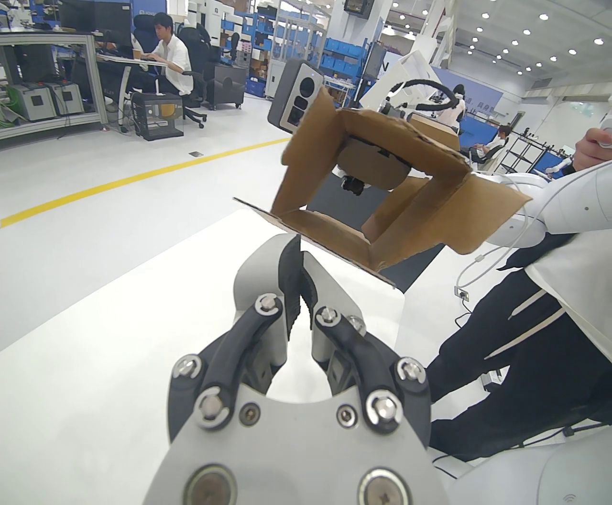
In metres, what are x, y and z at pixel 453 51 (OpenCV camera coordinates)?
(4.090, -5.401, 5.548)

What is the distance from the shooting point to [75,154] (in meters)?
1.94

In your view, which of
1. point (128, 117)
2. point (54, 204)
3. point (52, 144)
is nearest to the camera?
point (54, 204)

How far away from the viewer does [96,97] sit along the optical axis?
7.152 feet

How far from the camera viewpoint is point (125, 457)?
11.50 inches

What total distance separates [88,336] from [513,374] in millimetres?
998

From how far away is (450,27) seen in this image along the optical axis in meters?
5.20

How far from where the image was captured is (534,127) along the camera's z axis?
16.334 feet

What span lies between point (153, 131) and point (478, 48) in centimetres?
790.4

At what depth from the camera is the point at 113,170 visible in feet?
6.23

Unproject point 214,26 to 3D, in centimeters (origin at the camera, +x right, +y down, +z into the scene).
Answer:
(-134.2, -367.6, 340.7)

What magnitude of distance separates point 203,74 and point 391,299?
3.89 metres

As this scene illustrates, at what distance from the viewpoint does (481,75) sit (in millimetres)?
5477

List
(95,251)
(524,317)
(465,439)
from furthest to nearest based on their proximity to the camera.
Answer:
(95,251)
(465,439)
(524,317)

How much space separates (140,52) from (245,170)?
159.6cm

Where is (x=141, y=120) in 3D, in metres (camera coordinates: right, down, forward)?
(-1.689, -1.450, 2.346)

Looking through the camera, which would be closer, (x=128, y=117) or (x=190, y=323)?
(x=190, y=323)

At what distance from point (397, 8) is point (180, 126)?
702.9 centimetres

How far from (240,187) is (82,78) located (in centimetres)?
209.9

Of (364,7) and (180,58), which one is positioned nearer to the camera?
(180,58)

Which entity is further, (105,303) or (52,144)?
(52,144)

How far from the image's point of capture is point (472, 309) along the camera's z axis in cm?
175.4

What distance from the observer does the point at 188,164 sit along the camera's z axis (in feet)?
7.43
